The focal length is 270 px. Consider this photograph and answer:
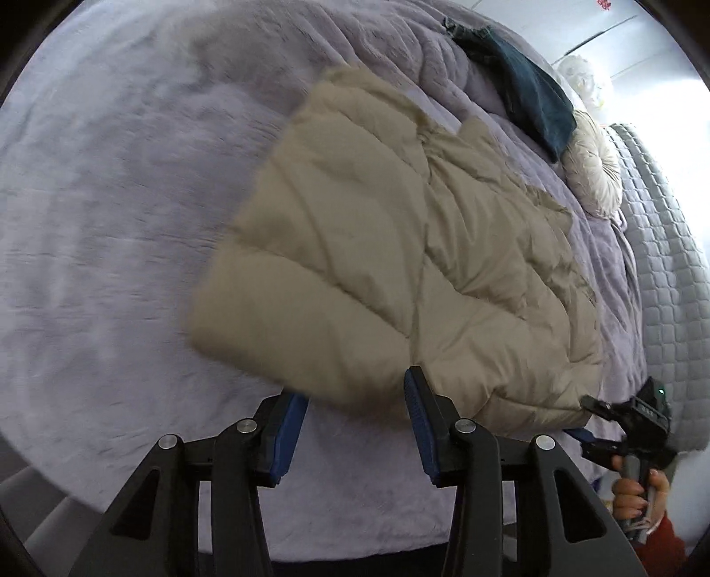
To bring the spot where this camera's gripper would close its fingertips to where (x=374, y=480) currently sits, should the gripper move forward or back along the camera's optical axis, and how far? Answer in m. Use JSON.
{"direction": "forward", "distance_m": 0.042}

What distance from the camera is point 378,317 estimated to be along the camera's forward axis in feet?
0.401

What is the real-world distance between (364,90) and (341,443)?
24.9 centimetres

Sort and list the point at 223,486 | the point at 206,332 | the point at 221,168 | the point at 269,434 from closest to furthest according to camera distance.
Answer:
the point at 223,486, the point at 269,434, the point at 206,332, the point at 221,168

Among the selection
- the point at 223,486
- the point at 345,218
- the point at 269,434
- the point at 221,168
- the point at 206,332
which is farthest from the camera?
the point at 221,168

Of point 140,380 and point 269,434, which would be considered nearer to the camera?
point 269,434

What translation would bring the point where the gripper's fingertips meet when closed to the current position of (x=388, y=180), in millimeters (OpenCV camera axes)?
(17, -101, 8)

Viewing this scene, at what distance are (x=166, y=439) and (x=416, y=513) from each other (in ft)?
0.694

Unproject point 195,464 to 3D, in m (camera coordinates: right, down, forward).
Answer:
(-0.048, 0.048, 0.060)

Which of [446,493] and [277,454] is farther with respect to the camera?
[446,493]

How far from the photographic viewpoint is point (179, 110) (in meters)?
0.175

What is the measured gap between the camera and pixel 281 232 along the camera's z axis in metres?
0.106

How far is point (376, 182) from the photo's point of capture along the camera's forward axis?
0.134 m

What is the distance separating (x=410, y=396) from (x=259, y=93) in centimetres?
30.5

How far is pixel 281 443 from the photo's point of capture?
0.236 feet

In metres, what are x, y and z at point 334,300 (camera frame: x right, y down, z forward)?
(-0.009, -0.001, 0.113)

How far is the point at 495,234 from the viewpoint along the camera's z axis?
0.649ft

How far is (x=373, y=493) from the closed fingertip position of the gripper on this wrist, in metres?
0.117

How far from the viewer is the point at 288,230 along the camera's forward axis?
10.7 cm

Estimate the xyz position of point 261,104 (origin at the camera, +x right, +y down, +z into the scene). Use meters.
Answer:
(-0.095, -0.197, 0.207)

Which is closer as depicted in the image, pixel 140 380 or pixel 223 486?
pixel 223 486

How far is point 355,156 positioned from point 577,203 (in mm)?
801

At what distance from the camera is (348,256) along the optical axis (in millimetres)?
116

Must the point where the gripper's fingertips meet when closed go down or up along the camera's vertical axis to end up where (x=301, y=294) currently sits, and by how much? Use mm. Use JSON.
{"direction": "up", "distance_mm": 38}

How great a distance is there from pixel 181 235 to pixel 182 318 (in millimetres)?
57

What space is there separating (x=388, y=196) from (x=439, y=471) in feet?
0.417

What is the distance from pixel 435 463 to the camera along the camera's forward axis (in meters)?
0.064
